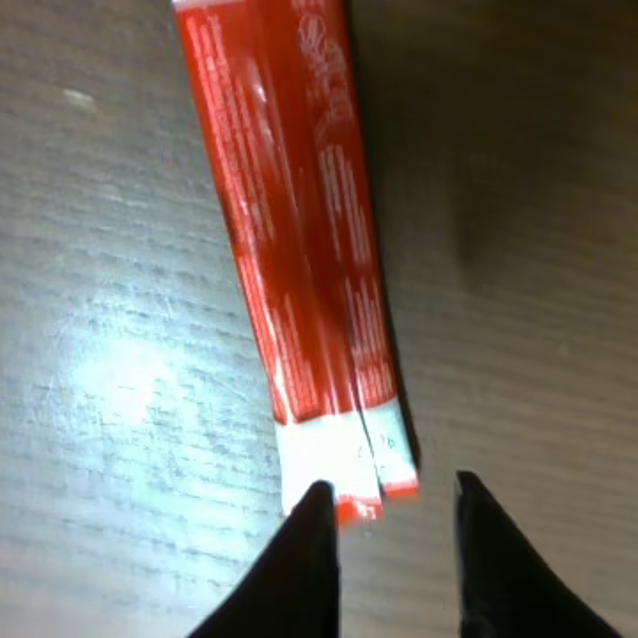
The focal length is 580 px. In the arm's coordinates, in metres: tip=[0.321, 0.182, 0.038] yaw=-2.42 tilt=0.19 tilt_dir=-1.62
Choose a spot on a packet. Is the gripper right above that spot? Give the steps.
Packet: at (266, 45)
Going straight down, the gripper lands at: (359, 422)
Offset right in the image ≈ -0.016 m
Offset up in the image ≈ 0.077 m
Image right, in the arm's axes = (cos(yaw), sin(yaw)) = (cos(-2.42), sin(-2.42)) = (-0.751, -0.661)
Image up, in the arm's axes = (-sin(yaw), cos(yaw)) = (0.661, -0.751)
Move = offset right × image right + offset up × image up = -0.016 × (-0.751, -0.661) + 0.077 × (0.661, -0.751) = (0.063, -0.047) m
Target = tip + move = (0.321, 0.182) + (0.063, -0.047) = (0.384, 0.135) m
Distance to move = √(0.063² + (-0.047)²) = 0.079 m
Lined up (within 0.02 m)? 0.079 ≥ 0.02, so no
